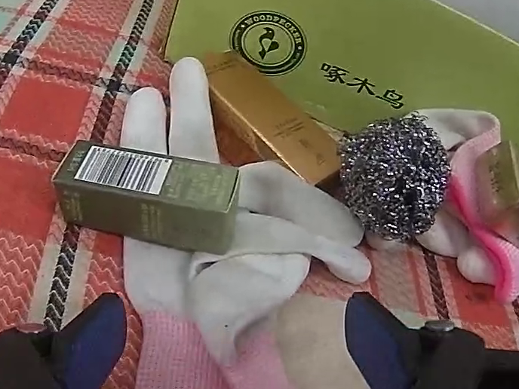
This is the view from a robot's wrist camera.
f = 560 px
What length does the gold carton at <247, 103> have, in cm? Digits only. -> 8
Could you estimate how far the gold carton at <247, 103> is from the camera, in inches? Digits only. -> 9
